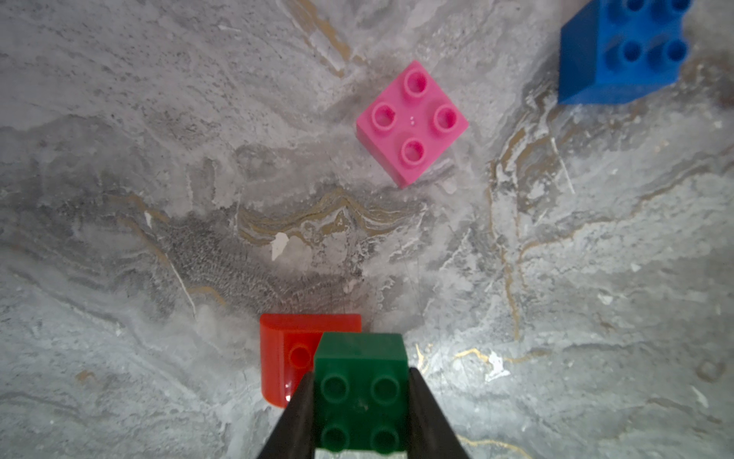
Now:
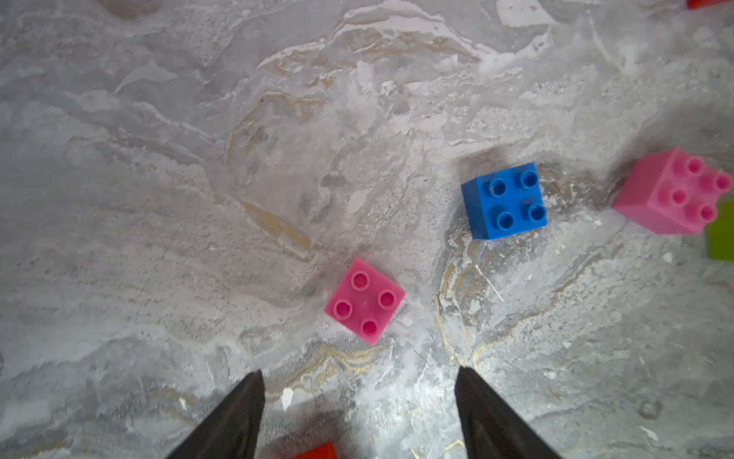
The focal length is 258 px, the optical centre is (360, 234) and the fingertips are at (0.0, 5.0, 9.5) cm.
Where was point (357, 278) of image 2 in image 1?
[412, 80]
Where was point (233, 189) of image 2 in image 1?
out of view
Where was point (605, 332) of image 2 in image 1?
[685, 264]
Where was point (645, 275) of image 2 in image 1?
out of view
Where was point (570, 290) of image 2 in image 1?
[659, 201]
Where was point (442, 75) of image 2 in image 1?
out of view
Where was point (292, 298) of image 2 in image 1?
[312, 120]
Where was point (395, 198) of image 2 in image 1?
[474, 22]
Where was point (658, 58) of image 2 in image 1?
out of view
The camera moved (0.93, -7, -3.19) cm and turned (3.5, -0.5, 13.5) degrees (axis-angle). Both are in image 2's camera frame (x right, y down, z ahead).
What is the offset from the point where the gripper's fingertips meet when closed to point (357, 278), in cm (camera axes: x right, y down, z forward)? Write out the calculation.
Match in image 1: (412, 80)
Lens distortion: small
Corrected for the turn = (412, 80) rotated by (-3.5, 0.5, -13.5) degrees = (378, 93)
Shift in y = 93 - 278 = -185 px
Pixels from centre = 93 - 234 = -141 px
Depth = (focal length * move down - pixels from centre * move ahead) / shift = (258 * (-7) - (-141) * (-3.19)) / (-185) = (-1806 - 449.79) / (-185) = -2255.79 / (-185) = 12.2 cm
Right of the camera = (x - centre x) * depth / focal length = (357 - 360) * 12.2 / 258 = -0.1 cm
Down from the camera = (y - centre y) * depth / focal length = (278 - 234) * 12.2 / 258 = 2.1 cm
From the fingertips = (right, down, depth) - fingertips = (-0.1, 2.1, 12.2) - (0.0, 5.0, 9.5) = (-0.1, -2.9, 2.7) cm
Would the fingertips close on that exact spot? no
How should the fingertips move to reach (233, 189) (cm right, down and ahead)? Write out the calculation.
Match in image 1: out of view, so can't triangulate
Depth by eye ~ 15.0 cm
Right of the camera = (x - centre x) * depth / focal length = (233 - 360) * 15.0 / 258 = -7.4 cm
Down from the camera = (y - centre y) * depth / focal length = (189 - 234) * 15.0 / 258 = -2.6 cm
From the fingertips = (right, down, depth) - fingertips = (-7.4, -2.6, 15.0) - (0.0, 5.0, 9.5) = (-7.4, -7.6, 5.5) cm
Would the fingertips close on that exact spot? no
